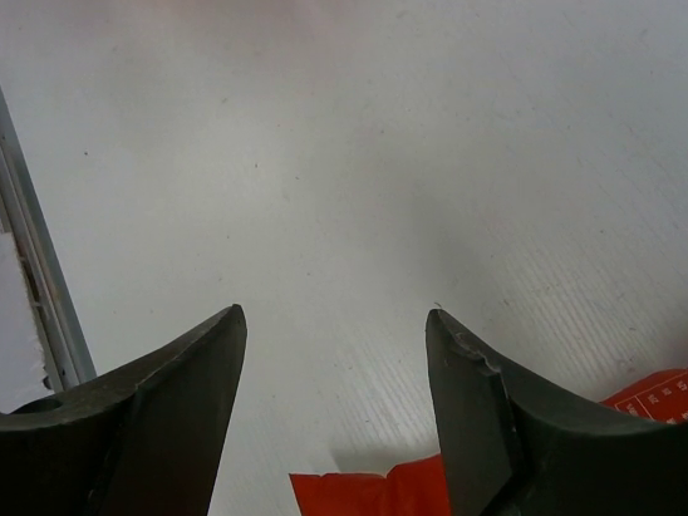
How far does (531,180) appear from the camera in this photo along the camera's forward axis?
0.984 ft

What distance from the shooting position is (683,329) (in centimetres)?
25.7

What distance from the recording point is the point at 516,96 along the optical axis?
1.026 ft

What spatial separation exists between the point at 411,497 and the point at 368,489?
0.024 m

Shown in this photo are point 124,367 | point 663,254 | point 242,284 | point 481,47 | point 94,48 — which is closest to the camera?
point 124,367

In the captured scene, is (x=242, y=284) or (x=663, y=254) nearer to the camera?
(x=663, y=254)

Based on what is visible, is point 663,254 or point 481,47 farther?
point 481,47

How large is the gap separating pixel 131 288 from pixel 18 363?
0.434 feet

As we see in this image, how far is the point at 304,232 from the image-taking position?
1.151 ft

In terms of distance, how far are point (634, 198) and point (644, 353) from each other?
87mm

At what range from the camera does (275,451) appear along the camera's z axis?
12.95 inches

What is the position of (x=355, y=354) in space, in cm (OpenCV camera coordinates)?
(0.8, 6.3, 32.1)

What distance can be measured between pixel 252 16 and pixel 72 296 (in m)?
0.278

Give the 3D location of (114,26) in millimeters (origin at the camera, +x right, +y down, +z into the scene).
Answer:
(-212, -214, 460)

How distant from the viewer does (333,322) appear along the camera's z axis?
0.331 metres

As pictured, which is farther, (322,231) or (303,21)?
(303,21)

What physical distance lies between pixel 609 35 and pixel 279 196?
239 millimetres

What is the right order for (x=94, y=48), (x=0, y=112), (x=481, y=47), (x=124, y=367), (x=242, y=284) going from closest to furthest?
(x=124, y=367)
(x=481, y=47)
(x=242, y=284)
(x=94, y=48)
(x=0, y=112)

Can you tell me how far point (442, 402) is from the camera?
4.94 inches

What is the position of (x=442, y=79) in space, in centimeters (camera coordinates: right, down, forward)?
(6.7, -12.1, 33.3)

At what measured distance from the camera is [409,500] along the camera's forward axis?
0.236 meters

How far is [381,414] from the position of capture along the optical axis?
12.11 inches

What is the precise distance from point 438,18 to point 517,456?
34.0 centimetres
